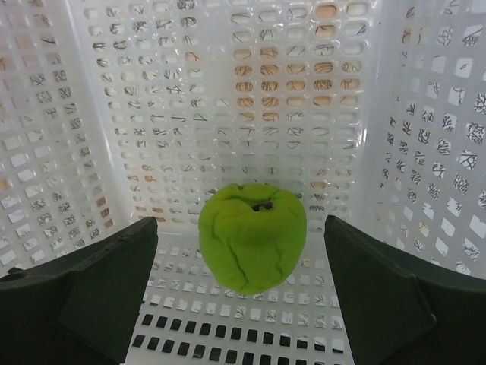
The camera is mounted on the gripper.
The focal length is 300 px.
- how wide the green toy vegetable located at (x=252, y=223) is? Tell me briefly.
- About 6.1 cm, judging by the image.
- Of the green toy vegetable located at (x=252, y=223) and the white basket located at (x=140, y=106), which is a longer way from the camera? Answer in a sentence.
- The more distant is the white basket.
